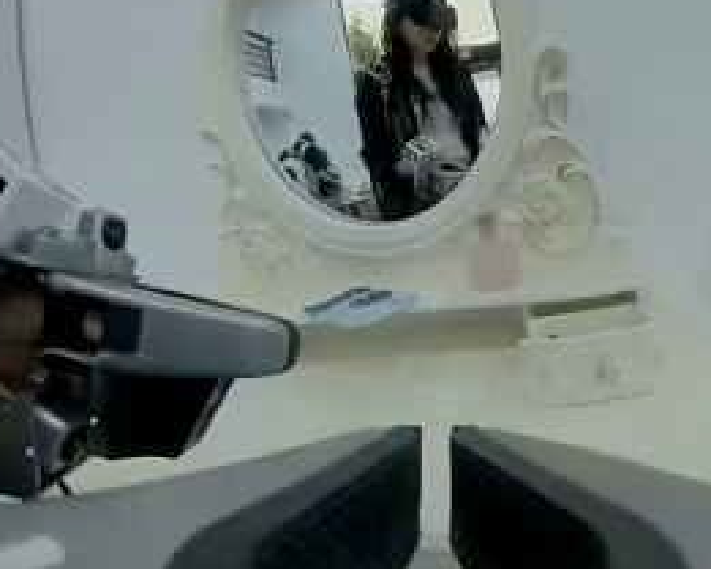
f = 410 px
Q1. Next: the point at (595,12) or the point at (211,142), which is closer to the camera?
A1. the point at (595,12)

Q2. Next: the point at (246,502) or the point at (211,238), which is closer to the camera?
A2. the point at (246,502)

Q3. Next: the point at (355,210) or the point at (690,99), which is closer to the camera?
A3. the point at (690,99)

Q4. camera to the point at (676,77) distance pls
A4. about 43.0 centimetres

